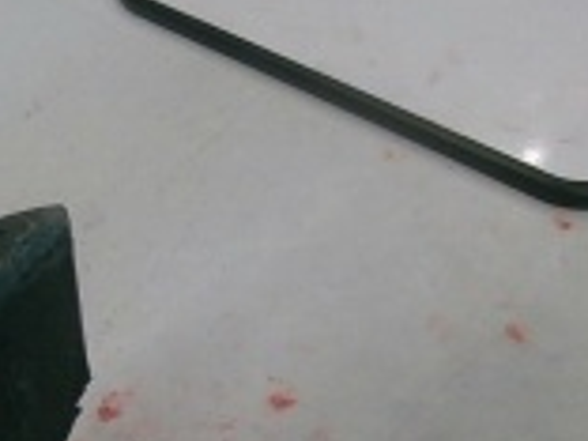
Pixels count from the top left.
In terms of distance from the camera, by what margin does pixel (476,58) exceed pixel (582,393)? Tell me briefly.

Looks like 5.6 cm.

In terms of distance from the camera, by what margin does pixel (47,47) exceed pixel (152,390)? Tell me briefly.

Looks like 7.4 cm.

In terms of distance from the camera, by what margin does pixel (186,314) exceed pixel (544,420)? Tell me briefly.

Looks like 2.4 cm.

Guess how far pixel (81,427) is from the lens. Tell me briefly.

Depth: 15.0 cm.

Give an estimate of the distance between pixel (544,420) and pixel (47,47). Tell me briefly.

approx 16.3 cm

